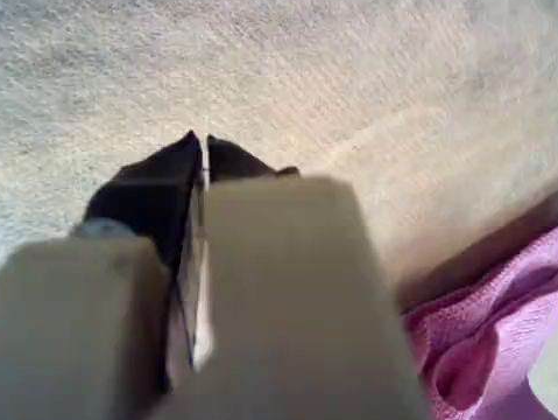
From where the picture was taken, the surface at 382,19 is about 109 millimetres away.
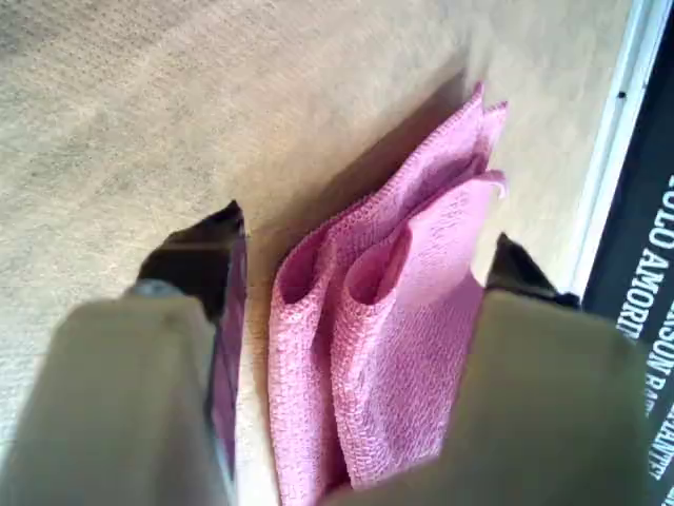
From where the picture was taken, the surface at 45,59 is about 83 millimetres away.
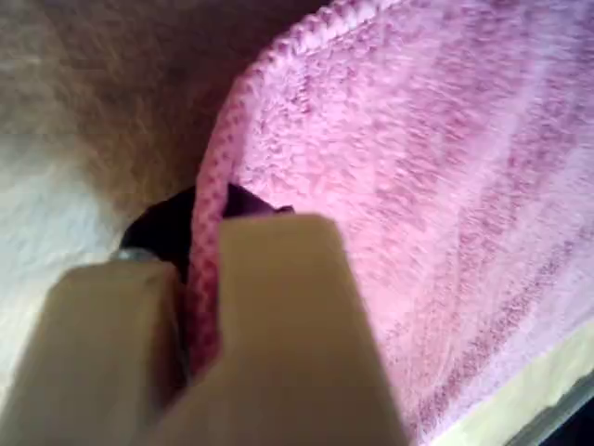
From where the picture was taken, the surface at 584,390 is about 611 millimetres away.
